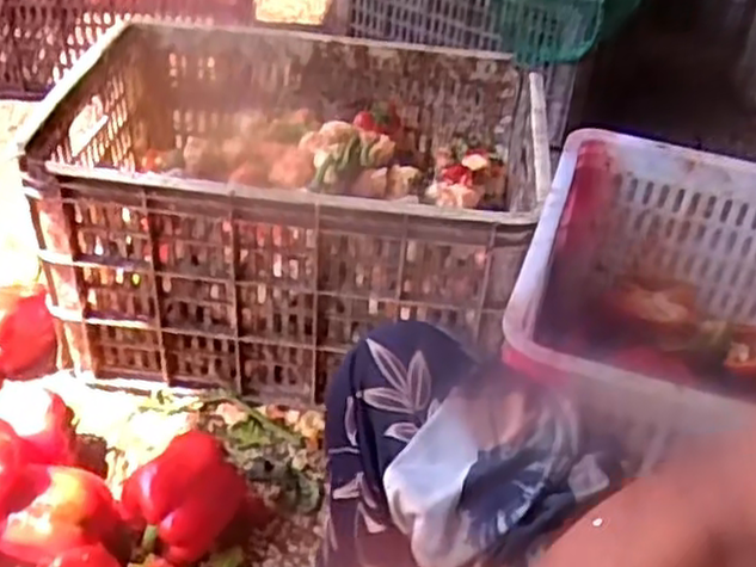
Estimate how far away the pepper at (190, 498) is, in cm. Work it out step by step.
Edges: (142, 550), (238, 469)
True size ≈ 11.7 cm
Apparent size = sqrt((238 - 142)^2 + (550 - 469)^2) = 126 px
Focal length ≈ 860 px
Depth = focal length * true size / apparent size = 860 * 11.7 / 126 = 79.9 cm
